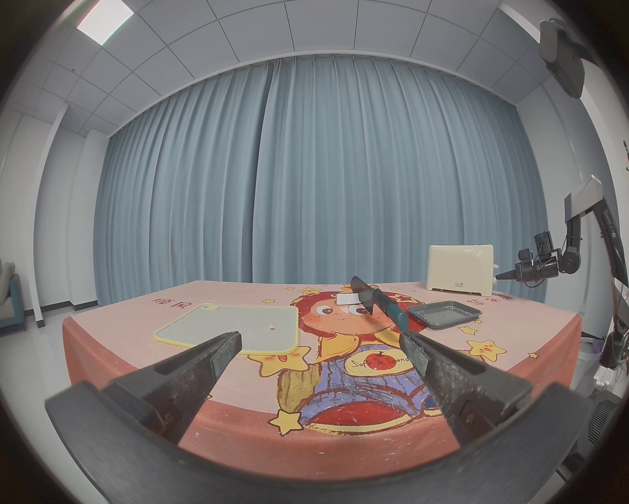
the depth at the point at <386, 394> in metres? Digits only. 0.139
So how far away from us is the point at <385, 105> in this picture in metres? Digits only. 1.076
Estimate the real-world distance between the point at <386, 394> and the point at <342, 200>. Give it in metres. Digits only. 1.084
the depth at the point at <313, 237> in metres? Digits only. 1.111
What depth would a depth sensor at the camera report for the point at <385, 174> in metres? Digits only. 1.107
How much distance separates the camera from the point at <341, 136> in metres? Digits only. 1.100
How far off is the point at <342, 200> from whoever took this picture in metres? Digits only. 1.103
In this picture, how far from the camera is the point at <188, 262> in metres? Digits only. 1.162
